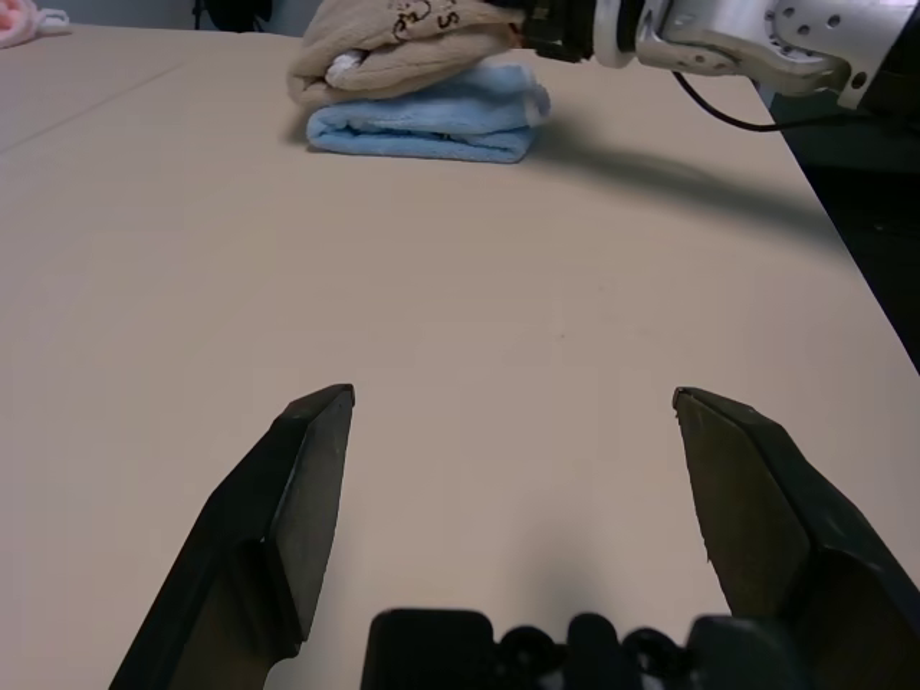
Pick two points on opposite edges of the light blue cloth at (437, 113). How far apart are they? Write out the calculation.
Physical size ≈ 16.9 cm
Endpoints: (315, 113), (546, 113)
Apparent size = 546 − 315 = 231 px
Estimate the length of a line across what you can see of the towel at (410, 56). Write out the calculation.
Physical size ≈ 13.3 cm
Endpoints: (296, 56), (486, 56)
Apparent size = 486 − 296 = 190 px
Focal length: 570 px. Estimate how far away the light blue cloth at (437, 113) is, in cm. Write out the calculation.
Depth = focal length × physical size / apparent size = 570 × 16.9 / 231 = 41.7 cm
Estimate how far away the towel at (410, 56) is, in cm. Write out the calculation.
Depth = focal length × physical size / apparent size = 570 × 13.3 / 190 = 39.9 cm
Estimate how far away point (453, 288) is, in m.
0.273
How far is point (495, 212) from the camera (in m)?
0.335
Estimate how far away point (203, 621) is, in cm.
6.6
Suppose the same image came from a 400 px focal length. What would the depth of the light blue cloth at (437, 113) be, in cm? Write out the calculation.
Depth = focal length × physical size / apparent size = 400 × 16.9 / 231 = 29.3 cm
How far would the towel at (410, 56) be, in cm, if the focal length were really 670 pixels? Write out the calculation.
Depth = focal length × physical size / apparent size = 670 × 13.3 / 190 = 46.9 cm
